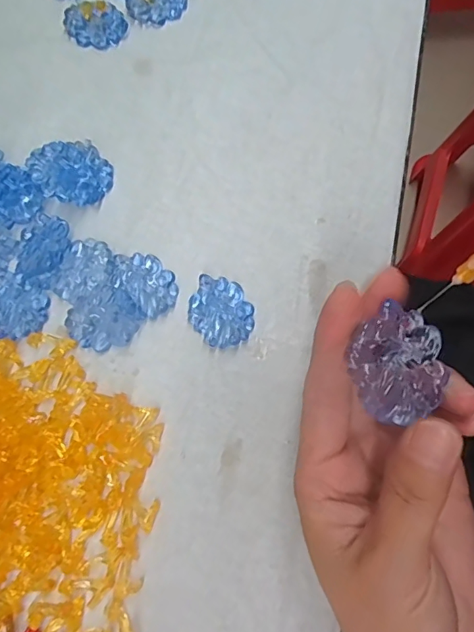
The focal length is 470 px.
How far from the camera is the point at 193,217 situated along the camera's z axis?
0.254 m

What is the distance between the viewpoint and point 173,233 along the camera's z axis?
25.2 cm

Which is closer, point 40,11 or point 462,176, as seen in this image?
point 40,11

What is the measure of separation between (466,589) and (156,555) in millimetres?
125

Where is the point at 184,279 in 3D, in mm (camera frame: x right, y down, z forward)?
(-27, -19, 245)

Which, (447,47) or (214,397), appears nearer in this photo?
(214,397)

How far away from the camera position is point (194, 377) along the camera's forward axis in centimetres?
23.2

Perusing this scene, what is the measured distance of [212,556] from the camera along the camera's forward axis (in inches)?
8.29

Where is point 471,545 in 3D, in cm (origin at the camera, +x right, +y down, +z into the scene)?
(8.6, 8.4, 17.3)

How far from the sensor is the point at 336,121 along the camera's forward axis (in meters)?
0.264

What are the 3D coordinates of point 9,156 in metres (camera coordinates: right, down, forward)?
(-0.126, -0.088, 0.262)

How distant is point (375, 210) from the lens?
0.826 feet

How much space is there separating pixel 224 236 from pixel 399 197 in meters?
0.097

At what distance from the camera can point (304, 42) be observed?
0.281 meters

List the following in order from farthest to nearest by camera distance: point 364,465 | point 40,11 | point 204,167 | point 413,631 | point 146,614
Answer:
point 40,11 > point 204,167 > point 146,614 > point 364,465 > point 413,631

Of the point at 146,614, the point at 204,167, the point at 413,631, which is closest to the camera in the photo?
the point at 413,631

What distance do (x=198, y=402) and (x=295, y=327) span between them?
0.061 m

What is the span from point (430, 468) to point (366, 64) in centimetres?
23.1

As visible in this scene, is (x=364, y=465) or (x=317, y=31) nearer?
(x=364, y=465)

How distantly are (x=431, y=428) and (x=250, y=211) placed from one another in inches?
6.09

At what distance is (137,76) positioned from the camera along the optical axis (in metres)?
0.276

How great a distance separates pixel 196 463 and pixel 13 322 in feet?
0.374

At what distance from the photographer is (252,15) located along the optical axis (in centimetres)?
28.8
